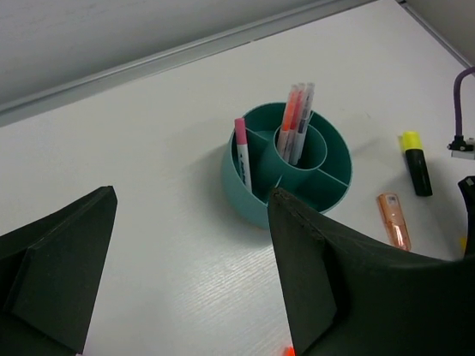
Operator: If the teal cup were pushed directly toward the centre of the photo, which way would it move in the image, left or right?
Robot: left
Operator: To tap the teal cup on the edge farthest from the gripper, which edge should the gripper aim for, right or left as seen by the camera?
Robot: right
